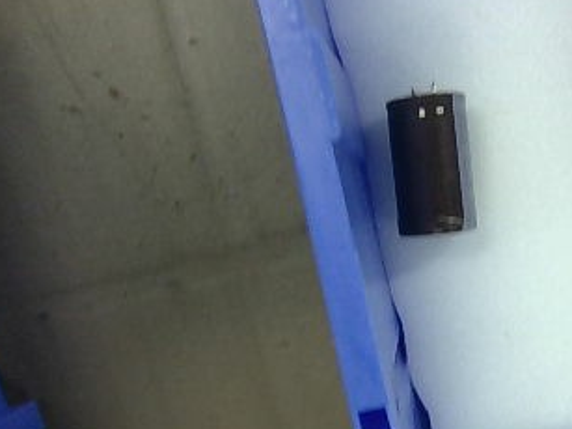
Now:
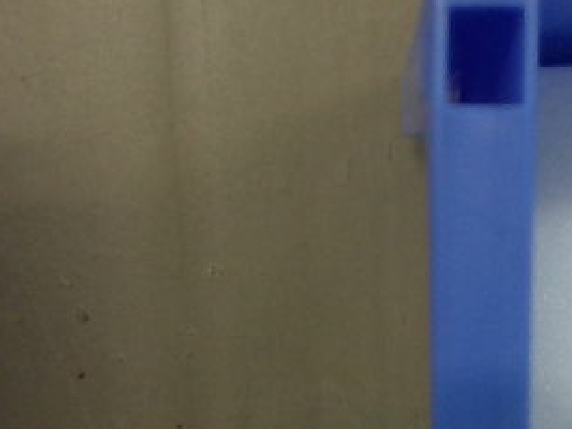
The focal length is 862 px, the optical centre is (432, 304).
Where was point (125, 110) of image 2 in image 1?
out of view
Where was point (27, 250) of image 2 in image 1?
[65, 55]
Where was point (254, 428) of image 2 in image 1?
[243, 144]
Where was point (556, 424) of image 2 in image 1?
[427, 54]
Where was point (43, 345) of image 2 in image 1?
[90, 119]
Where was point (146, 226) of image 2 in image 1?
[140, 19]
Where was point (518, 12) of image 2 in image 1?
moved
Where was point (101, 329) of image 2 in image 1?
[126, 98]
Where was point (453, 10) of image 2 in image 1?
moved
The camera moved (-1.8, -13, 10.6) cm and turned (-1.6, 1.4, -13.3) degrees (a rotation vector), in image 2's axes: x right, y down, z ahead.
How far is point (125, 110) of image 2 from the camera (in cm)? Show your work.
In image 1: out of view, so can't triangulate
Depth by eye ≈ 23.3 cm
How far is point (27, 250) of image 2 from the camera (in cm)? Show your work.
In image 1: (65, 55)
Lens distortion: small
Without the rotation = (65, 55) rotated by (1.6, -1.4, 13.3) degrees = (108, -56)
Shift in y = -56 - 250 = -306 px
Pixels from centre = -56 - 304 = -360 px
Depth = (focal length × move down - pixels from centre × move ahead) / shift = (862 × (-13) - (-360) × 10.6) / (-306) = (-11206 - (-3816)) / (-306) = -7390 / (-306) = 24.2 cm
